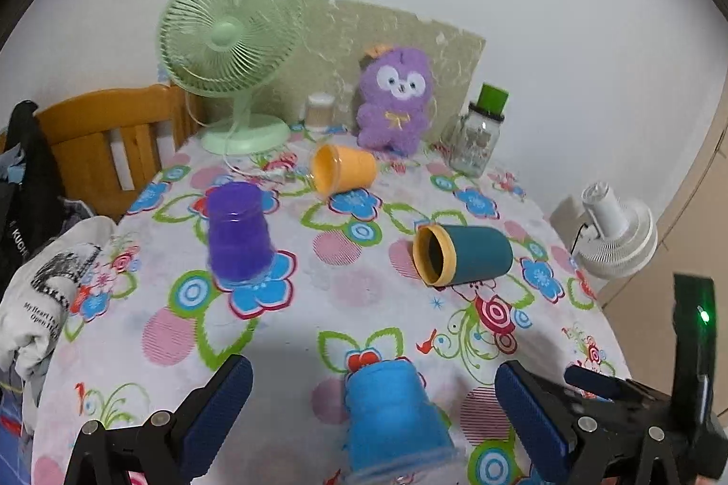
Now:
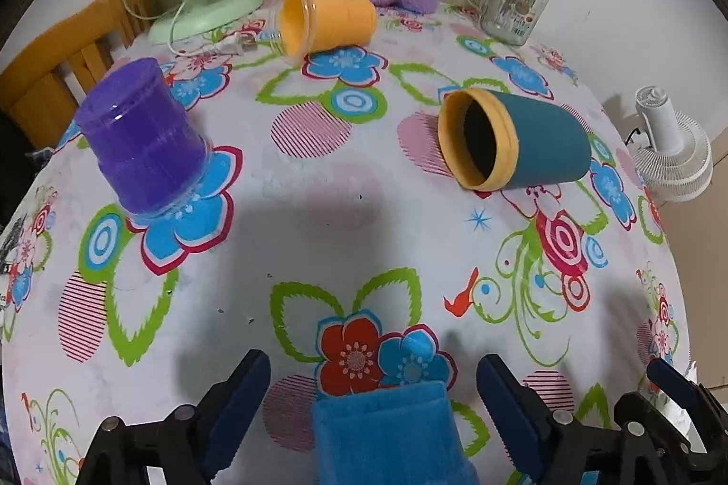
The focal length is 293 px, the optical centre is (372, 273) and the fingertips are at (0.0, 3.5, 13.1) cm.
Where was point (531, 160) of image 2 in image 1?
[466, 267]
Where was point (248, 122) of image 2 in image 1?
[297, 237]
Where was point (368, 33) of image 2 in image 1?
[370, 180]
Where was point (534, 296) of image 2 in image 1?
[474, 345]
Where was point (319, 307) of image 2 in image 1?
[346, 345]
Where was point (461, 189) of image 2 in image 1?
[426, 286]
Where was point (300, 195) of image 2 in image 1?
[333, 286]
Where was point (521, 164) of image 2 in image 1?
[458, 271]
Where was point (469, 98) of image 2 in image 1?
[430, 232]
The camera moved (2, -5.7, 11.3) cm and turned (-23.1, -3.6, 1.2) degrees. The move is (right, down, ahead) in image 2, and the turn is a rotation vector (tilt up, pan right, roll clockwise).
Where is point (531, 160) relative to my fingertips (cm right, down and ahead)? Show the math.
Same point in image 1: (466, 267)
Lens distortion: too large to triangulate
Depth ≈ 14.0 cm
Right of the camera ≈ 9.1 cm
Down from the camera ≈ -6.5 cm
From the fingertips = (right, down, depth) - fingertips = (9.1, -6.5, 14.0) - (0.0, 3.5, 13.1) = (9.1, -10.0, 0.9) cm
Would the fingertips close on that exact spot? no
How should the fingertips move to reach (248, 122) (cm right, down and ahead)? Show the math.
Same point in image 1: (297, 237)
Lens distortion: too large to triangulate
Depth ≈ 17.2 cm
Right of the camera ≈ -8.7 cm
Down from the camera ≈ -10.6 cm
From the fingertips = (right, down, depth) - fingertips = (-8.7, -10.6, 17.2) - (0.0, 3.5, 13.1) = (-8.7, -14.1, 4.1) cm
Would the fingertips close on that exact spot? no
